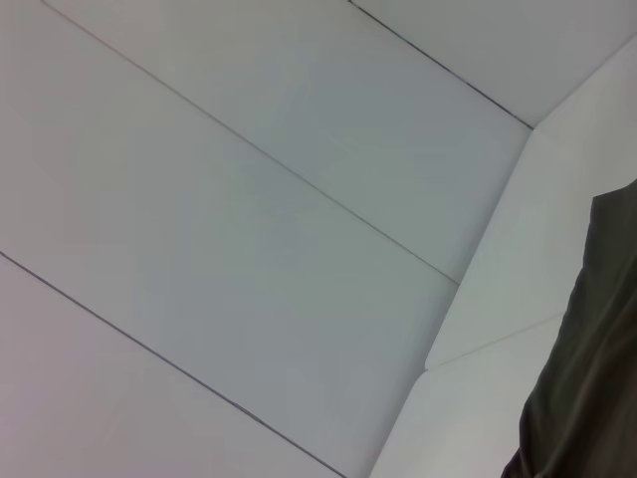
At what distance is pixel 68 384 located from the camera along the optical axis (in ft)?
2.948

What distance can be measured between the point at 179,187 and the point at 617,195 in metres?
0.679

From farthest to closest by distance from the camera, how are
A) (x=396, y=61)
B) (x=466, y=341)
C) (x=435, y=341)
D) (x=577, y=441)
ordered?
(x=396, y=61)
(x=435, y=341)
(x=466, y=341)
(x=577, y=441)

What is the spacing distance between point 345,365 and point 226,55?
616mm

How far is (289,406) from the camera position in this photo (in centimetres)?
95.6

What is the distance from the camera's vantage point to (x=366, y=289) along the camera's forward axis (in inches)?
41.56

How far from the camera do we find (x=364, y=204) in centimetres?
110.8

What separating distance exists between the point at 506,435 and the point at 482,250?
1.643ft

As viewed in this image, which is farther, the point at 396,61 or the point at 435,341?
the point at 396,61

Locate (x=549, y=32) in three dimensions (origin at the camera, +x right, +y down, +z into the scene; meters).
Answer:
(0.395, -0.368, 1.066)

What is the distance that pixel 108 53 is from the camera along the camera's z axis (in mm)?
1090

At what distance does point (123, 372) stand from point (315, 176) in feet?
1.528

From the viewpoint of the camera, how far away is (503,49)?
114.0 cm

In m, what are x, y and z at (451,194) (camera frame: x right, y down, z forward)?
(0.244, -0.092, 1.156)

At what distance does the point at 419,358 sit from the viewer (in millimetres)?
1031

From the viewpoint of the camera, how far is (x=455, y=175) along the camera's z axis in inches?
46.16

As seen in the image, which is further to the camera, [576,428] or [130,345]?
[130,345]
